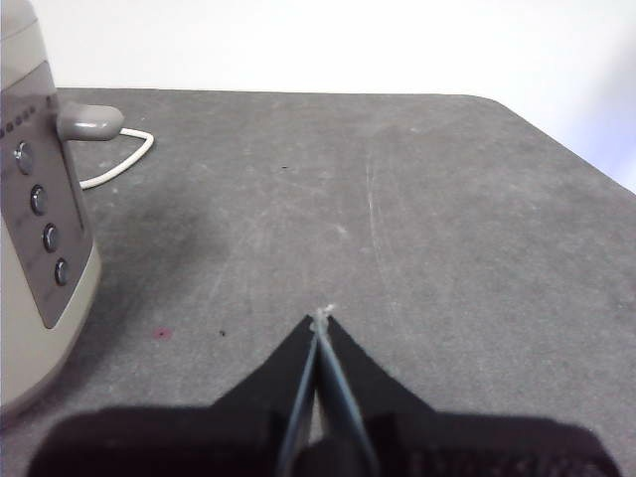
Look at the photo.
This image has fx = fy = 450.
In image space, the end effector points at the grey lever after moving up.
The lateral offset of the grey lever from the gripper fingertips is 4.7 inches to the left.
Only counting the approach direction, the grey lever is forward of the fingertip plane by 4.4 inches.
